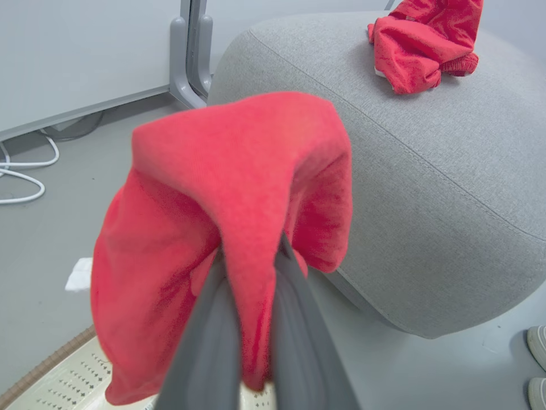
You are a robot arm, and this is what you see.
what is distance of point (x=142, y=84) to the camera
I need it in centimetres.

Roughly 64.4 centimetres from the viewpoint.

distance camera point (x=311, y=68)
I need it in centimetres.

Looks like 37.8 centimetres.

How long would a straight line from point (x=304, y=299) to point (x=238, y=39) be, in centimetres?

About 48.1 centimetres, straight-line.

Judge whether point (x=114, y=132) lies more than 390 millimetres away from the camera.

Yes

